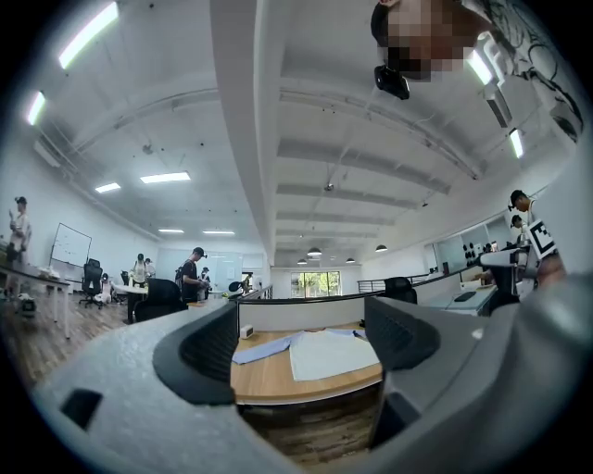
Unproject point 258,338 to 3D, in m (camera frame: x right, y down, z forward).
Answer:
(-0.321, 0.780, 0.877)

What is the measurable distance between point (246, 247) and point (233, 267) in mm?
974

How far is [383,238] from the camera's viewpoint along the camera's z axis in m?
6.454

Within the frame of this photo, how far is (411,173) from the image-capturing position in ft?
10.138

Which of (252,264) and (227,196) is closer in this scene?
(227,196)

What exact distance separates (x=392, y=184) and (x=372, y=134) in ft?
6.820

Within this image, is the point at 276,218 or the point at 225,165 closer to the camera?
the point at 225,165

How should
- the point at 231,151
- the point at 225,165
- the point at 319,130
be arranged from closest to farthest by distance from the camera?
1. the point at 319,130
2. the point at 231,151
3. the point at 225,165

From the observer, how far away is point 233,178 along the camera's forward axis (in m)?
3.298

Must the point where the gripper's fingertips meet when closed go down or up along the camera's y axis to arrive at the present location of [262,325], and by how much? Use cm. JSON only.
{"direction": "down", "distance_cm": 74.0}

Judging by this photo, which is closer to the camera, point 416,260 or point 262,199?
point 262,199

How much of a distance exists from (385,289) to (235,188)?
4110mm

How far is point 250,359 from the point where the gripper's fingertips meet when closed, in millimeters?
815

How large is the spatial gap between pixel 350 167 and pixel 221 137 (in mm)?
2736

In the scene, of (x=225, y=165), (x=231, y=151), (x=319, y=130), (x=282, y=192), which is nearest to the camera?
(x=319, y=130)

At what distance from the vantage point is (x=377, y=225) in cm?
598.5

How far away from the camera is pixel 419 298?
1.384m

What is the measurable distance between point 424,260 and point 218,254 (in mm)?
8588

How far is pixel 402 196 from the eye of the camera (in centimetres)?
422.7

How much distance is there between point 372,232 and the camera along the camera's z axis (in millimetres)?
6689

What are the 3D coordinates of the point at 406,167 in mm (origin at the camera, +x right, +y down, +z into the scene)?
(2692, -1720, 2895)

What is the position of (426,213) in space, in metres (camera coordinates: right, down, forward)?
(4.975, -0.818, 4.434)

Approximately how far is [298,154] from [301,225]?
352.4 centimetres

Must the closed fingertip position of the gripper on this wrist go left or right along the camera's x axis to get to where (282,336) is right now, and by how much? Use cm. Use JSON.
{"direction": "left", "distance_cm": 15.5}

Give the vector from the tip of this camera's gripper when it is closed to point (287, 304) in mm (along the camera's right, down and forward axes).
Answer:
(-127, 570, 1052)

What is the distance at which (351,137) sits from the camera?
2.288 m

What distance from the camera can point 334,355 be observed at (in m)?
0.621
